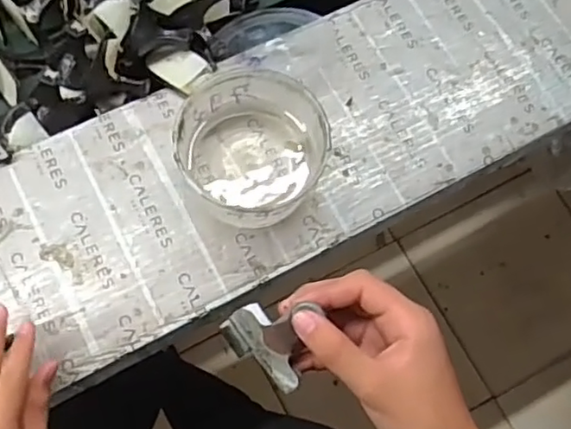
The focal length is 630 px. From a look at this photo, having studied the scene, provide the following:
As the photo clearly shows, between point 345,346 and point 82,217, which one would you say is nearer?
point 345,346

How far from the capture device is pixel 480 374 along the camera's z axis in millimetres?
1365

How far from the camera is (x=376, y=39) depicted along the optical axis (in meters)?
0.60

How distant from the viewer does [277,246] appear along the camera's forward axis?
51.8 cm

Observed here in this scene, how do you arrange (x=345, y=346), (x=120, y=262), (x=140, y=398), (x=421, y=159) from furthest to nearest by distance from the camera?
1. (x=140, y=398)
2. (x=421, y=159)
3. (x=120, y=262)
4. (x=345, y=346)

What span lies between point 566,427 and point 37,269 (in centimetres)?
114.8

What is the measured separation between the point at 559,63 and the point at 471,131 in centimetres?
11.7

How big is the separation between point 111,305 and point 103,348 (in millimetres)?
34

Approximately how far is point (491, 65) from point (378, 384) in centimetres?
36.3

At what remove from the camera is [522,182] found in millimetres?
1548

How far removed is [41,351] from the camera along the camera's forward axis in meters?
0.47

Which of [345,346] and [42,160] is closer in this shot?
[345,346]

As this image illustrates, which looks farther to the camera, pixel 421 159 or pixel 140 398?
pixel 140 398

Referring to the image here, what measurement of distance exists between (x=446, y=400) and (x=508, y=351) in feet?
3.56

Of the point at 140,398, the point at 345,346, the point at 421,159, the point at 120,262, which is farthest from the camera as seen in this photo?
the point at 140,398

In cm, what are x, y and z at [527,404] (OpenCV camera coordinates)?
(51.2, 40.4, 131.2)

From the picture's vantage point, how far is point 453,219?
152.4 centimetres

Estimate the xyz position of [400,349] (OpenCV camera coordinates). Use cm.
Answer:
(6.7, 8.0, 36.4)

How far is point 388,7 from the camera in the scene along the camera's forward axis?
2.000 feet

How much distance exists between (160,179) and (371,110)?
0.20 metres

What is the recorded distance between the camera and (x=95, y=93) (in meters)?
0.55

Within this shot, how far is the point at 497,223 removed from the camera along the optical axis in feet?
4.92

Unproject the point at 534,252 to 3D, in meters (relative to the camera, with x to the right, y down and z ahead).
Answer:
(0.572, 0.092, 1.452)
